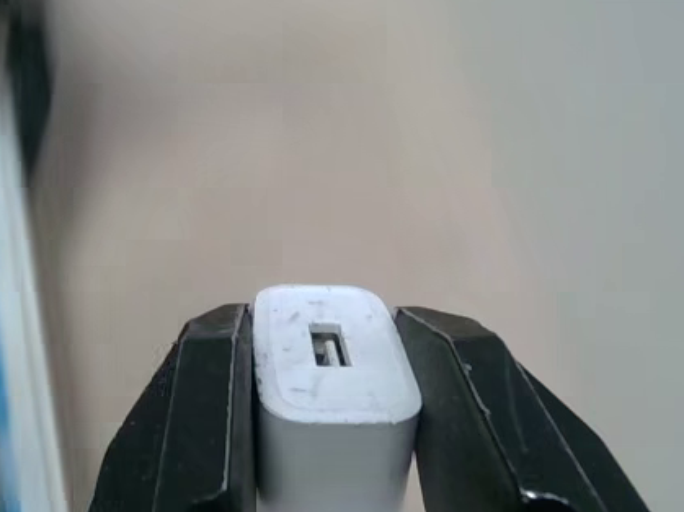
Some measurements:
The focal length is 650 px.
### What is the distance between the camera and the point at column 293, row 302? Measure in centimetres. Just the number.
9.8

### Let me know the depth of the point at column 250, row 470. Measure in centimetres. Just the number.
6.9

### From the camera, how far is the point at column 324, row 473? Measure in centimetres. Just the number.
8.1

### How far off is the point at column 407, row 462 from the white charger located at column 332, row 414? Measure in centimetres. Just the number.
1.4

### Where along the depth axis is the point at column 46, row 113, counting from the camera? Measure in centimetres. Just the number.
21.4

